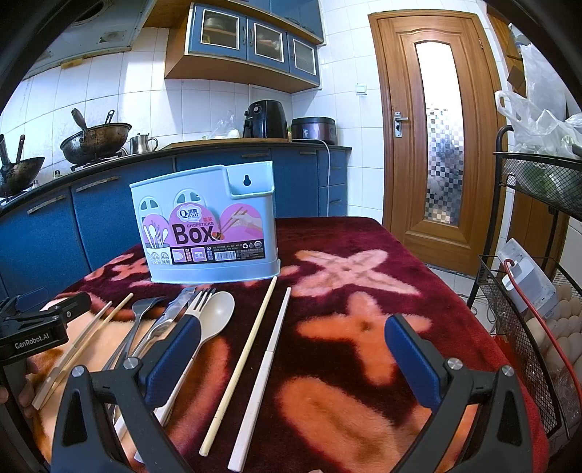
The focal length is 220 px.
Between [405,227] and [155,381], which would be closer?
[155,381]

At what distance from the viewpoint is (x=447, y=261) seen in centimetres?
125.5

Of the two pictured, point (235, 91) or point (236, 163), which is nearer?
point (236, 163)

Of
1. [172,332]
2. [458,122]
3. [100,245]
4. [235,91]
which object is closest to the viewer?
[172,332]

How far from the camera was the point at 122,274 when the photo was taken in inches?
11.52

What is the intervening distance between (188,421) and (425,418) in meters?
0.140

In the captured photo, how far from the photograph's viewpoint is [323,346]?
0.500 ft

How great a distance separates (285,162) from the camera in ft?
3.439

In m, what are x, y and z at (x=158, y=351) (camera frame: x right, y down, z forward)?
(-0.052, 0.039, 0.070)

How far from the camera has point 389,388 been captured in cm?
11.1

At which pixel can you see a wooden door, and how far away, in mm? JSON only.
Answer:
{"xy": [432, 139], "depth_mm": 1071}

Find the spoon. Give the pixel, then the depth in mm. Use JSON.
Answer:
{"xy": [215, 316], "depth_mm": 180}

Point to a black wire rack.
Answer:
[527,291]

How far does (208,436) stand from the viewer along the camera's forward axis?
0.277 feet

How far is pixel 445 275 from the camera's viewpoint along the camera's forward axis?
123.7 centimetres

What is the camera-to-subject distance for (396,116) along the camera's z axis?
115.1 cm

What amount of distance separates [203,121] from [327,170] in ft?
2.759

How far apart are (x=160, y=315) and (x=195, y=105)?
135.0 centimetres

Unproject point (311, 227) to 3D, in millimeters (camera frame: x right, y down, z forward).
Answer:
(40, -52, 452)

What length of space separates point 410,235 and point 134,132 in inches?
71.44
